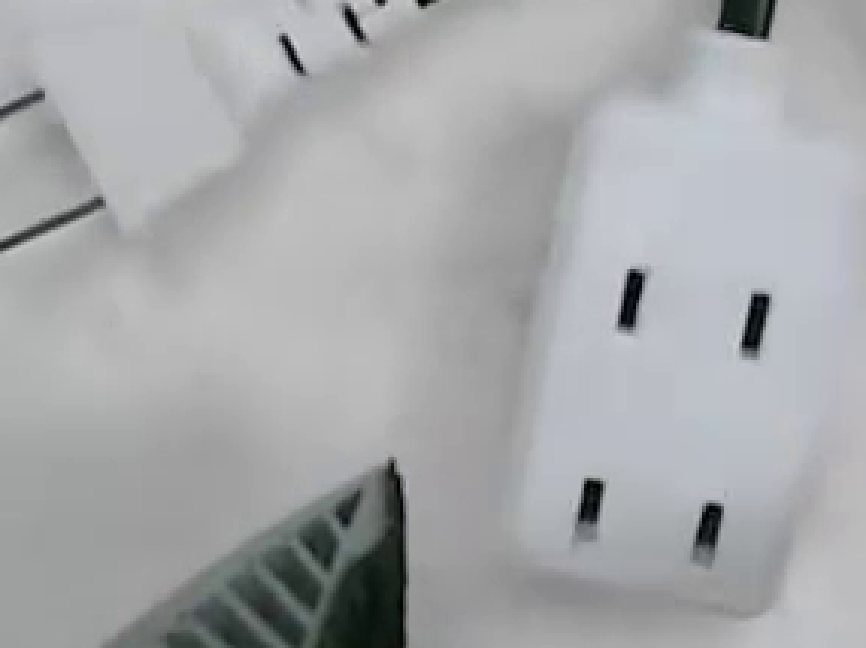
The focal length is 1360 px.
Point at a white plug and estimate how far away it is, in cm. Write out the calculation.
Location: (700, 261)
Edges: (633, 587), (748, 42)
Size in pixels = sqrt((748 - 633)^2 + (587 - 42)^2) = 557 px
Actual size: about 5.9 cm
Distance = focal length * actual size / size in pixels = 1360 * 5.9 / 557 = 14.4 cm
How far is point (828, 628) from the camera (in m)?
0.164
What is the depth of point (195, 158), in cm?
14.8
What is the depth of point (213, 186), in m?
0.160
